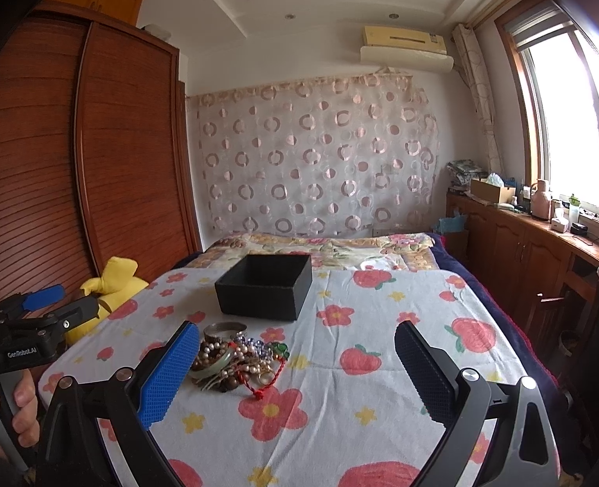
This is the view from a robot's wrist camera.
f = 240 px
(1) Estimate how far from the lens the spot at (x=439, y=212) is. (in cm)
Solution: Looks like 203.7 centimeters.
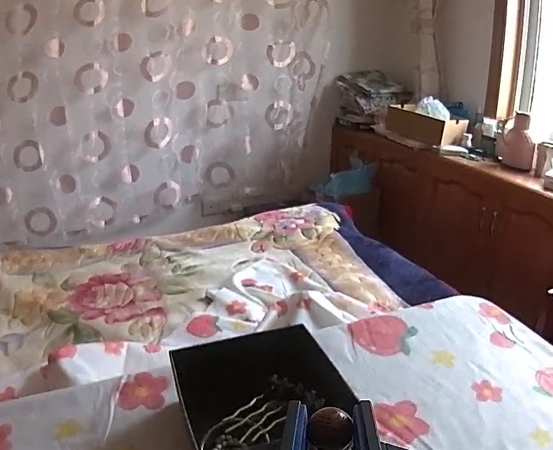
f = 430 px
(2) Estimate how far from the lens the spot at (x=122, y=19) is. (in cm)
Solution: Looks like 175.6 centimeters.
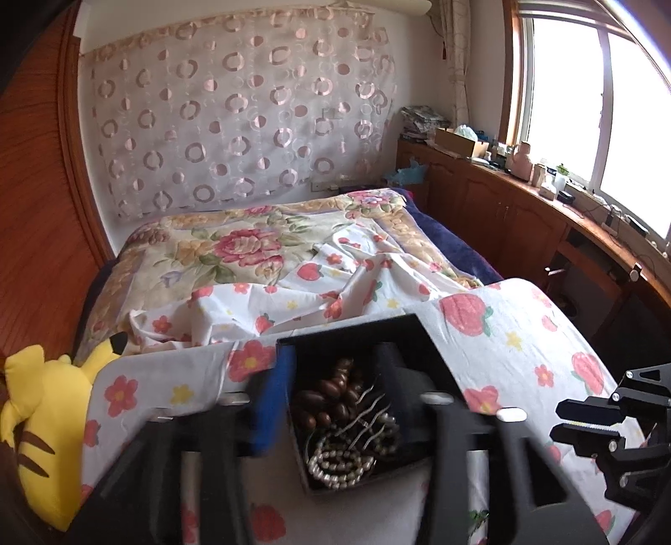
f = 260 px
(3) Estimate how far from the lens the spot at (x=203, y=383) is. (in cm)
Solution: Looks like 22.7 centimeters.
